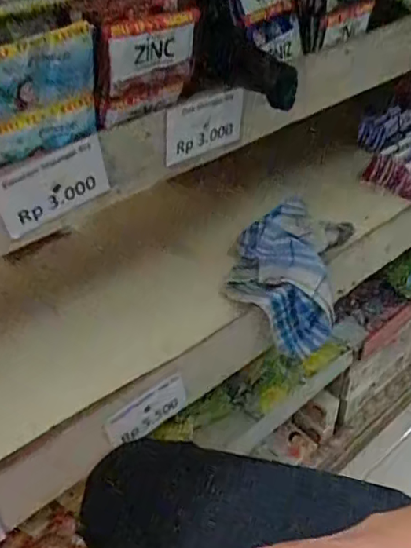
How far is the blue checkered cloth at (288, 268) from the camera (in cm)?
74.2
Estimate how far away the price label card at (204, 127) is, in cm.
55.2
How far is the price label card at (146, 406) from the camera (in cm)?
61.0
